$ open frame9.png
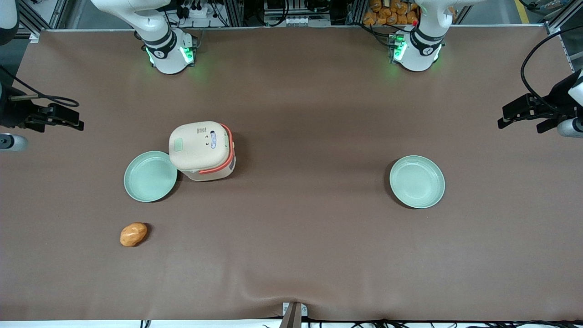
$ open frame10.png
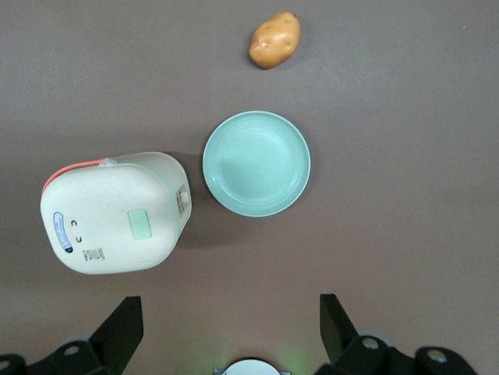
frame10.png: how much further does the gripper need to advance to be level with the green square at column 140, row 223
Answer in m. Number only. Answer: 0.262
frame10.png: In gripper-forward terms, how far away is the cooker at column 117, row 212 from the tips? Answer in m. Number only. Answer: 0.260
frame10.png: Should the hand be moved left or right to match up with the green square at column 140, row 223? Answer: left
